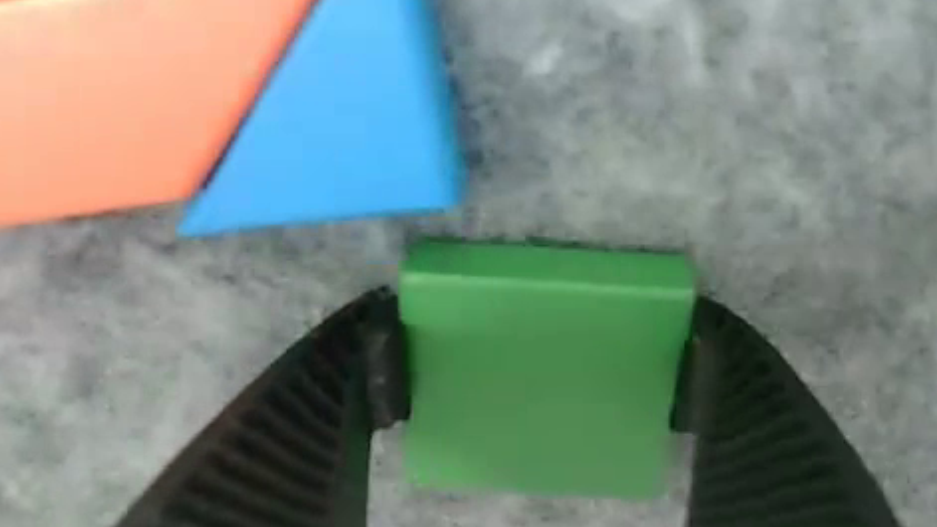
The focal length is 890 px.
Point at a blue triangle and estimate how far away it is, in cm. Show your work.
Position in the image: (337, 102)
Edges: (284, 55), (462, 165)
Size in pixels = √((462 − 284)² + (165 − 55)²) = 209 px
Physical size ≈ 2.3 cm
Depth = focal length × physical size / size in pixels = 890 × 2.3 / 209 = 9.8 cm
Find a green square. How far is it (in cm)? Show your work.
Position in the image: (546, 370)
Edges: (412, 364), (675, 375)
Size in pixels = √((675 − 412)² + (375 − 364)²) = 263 px
Physical size ≈ 3.3 cm
Depth = focal length × physical size / size in pixels = 890 × 3.3 / 263 = 11.2 cm
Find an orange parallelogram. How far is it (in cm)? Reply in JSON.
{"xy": [88, 92], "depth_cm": 9.6}
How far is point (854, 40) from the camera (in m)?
0.10
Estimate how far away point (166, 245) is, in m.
0.11
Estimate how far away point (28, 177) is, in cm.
10.0
